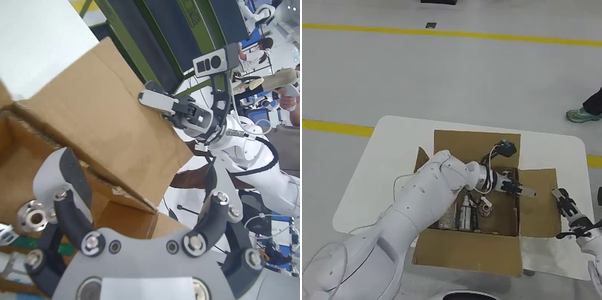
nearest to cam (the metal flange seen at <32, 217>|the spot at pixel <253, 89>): the metal flange seen at <32, 217>
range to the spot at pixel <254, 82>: 2.380 metres
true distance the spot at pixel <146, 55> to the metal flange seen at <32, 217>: 0.894 metres
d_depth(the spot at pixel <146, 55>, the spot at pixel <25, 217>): 0.593 metres
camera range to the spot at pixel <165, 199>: 1.444 metres
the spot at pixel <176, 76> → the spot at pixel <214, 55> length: 0.916 metres
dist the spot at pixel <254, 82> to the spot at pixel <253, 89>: 0.262 metres
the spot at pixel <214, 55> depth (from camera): 0.200 metres
